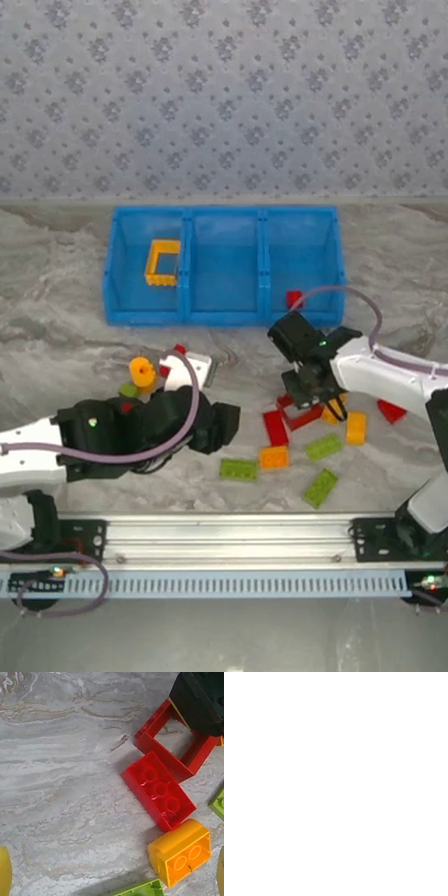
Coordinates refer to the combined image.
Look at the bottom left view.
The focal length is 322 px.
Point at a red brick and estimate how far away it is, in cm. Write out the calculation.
Position in the image: (159, 789)
Endpoints: (135, 761), (181, 822)
Size in the image = √((181 - 135)² + (822 - 761)²) = 76 px
Physical size ≈ 6.5 cm
Distance from the camera = focal length · physical size / size in the image = 322 · 6.5 / 76 = 27.5 cm
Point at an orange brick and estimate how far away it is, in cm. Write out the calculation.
Position in the image: (179, 852)
Endpoints: (154, 870), (208, 831)
Size in the image = √((208 - 154)² + (870 - 831)²) = 67 px
Physical size ≈ 5.5 cm
Distance from the camera = focal length · physical size / size in the image = 322 · 5.5 / 67 = 26.4 cm
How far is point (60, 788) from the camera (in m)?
0.28
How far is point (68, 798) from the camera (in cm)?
27.4
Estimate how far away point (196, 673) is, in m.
0.21
